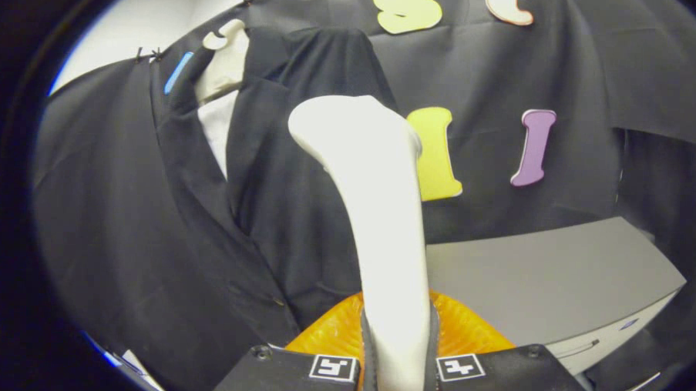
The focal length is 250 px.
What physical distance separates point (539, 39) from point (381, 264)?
33.76 inches

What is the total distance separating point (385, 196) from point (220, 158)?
293 millimetres

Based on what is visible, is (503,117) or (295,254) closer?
(295,254)

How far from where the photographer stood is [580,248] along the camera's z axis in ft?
1.16

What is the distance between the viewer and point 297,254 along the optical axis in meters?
0.33

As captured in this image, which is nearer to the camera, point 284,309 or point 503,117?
point 284,309

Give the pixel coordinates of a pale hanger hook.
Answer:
(226, 61)

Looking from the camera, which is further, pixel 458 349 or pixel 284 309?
pixel 284 309

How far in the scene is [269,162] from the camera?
0.29m

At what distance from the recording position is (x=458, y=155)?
2.197 ft

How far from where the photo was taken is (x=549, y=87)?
514 millimetres

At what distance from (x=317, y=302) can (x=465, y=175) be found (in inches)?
23.04

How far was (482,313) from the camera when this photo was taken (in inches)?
12.37

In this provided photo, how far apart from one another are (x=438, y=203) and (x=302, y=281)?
547mm

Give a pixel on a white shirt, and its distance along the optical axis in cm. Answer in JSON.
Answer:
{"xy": [217, 131], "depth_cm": 31.3}

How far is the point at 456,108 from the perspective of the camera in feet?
2.00

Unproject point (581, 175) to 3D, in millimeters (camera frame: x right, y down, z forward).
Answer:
(777, -87, 581)

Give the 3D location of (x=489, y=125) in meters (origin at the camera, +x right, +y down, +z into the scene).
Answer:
(0.392, -0.238, 0.614)

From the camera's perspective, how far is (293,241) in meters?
0.32
